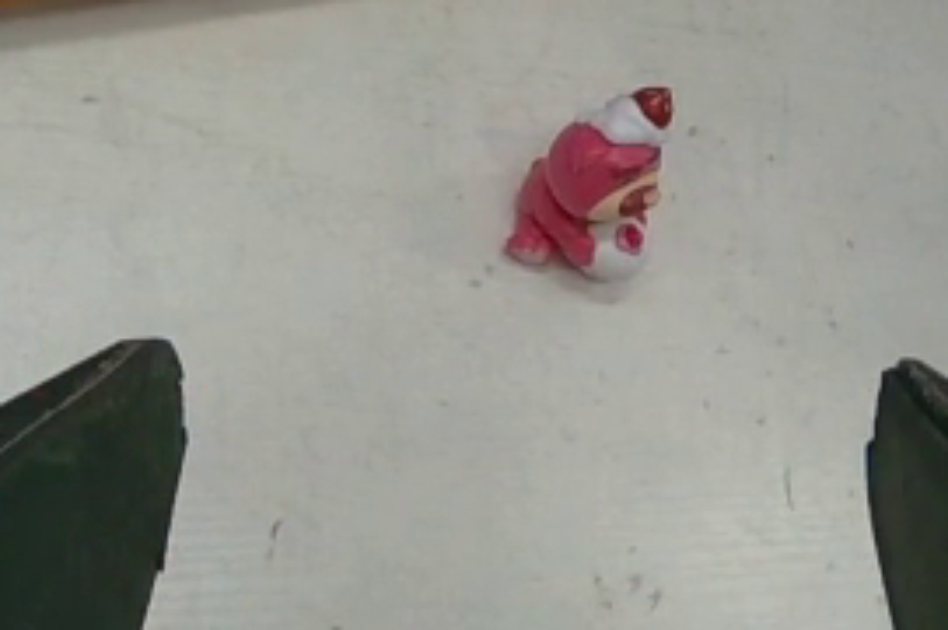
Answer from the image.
What's the z-distance of the red-pink plastic figurine seen at (592, 190) from the camera? Measure in cm. Close to 40.1 cm.
With the gripper opened to 2 cm, will the red-pink plastic figurine seen at (592, 190) fit between the fingers? no
